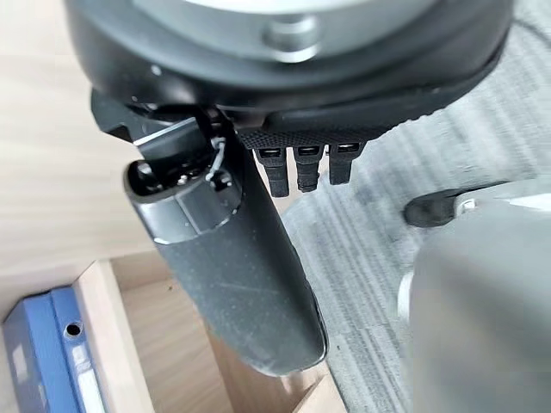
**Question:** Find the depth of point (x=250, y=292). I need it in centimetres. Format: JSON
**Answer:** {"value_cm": 8}

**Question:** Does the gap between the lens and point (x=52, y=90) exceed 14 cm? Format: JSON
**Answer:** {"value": true}

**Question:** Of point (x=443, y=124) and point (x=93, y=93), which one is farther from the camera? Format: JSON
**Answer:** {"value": "point (x=443, y=124)"}

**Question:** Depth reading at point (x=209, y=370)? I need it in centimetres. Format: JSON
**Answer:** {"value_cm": 64}

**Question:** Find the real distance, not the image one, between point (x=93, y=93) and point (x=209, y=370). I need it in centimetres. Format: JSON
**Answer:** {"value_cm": 72}

